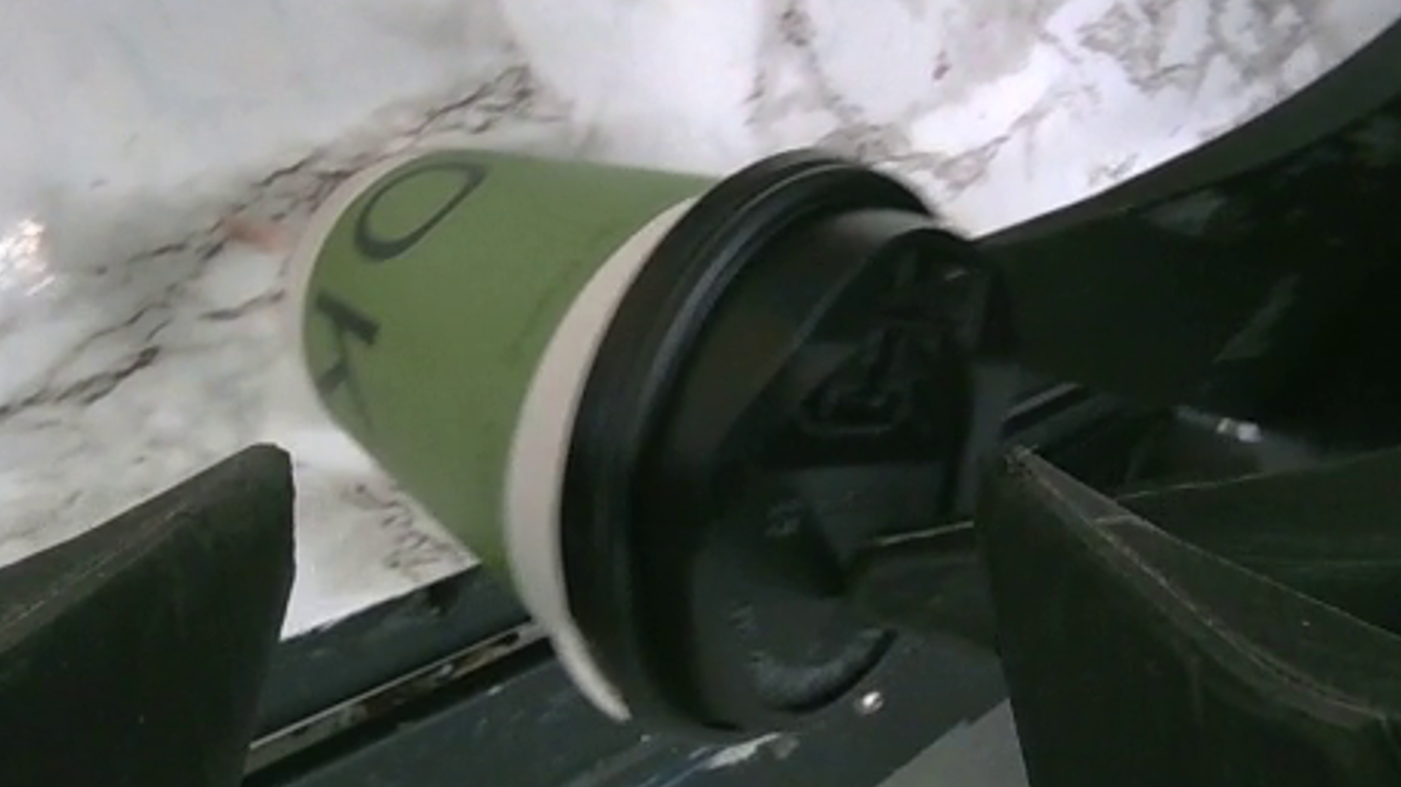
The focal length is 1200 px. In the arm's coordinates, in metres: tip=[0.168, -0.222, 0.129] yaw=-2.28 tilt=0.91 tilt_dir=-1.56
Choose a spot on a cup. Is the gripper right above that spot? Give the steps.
Cup: pixel (502, 376)
Going straight down, the gripper lands at: (586, 450)
Error right in the image ≈ 0.002 m
Error up in the image ≈ 0.004 m
Image right, in the arm's axes = (cos(yaw), sin(yaw)) = (cos(-2.28), sin(-2.28)) = (-0.651, -0.759)
Image up, in the arm's axes = (-sin(yaw), cos(yaw)) = (0.759, -0.651)
Move = error right × image right + error up × image up = 0.002 × (-0.651, -0.759) + 0.004 × (0.759, -0.651) = (0.002, -0.004) m
Goal = tip + move = (0.168, -0.222) + (0.002, -0.004) = (0.170, -0.226) m
Distance to move = √(0.002² + (-0.004)²) = 0.004 m
Lined up (within 0.02 m)? 0.004 < 0.02, so yes
